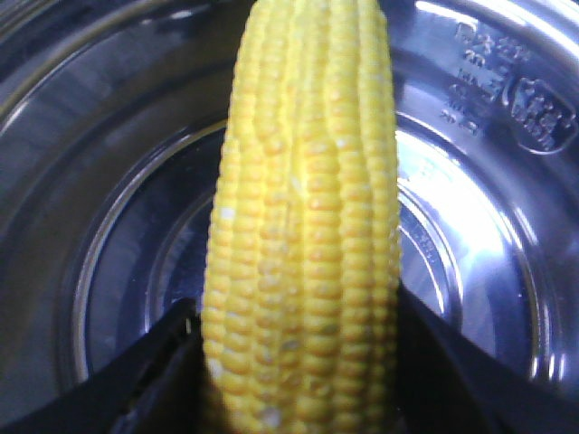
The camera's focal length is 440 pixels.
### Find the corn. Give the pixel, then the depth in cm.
(303, 208), 9.1 centimetres

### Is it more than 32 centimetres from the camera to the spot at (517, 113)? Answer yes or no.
No.

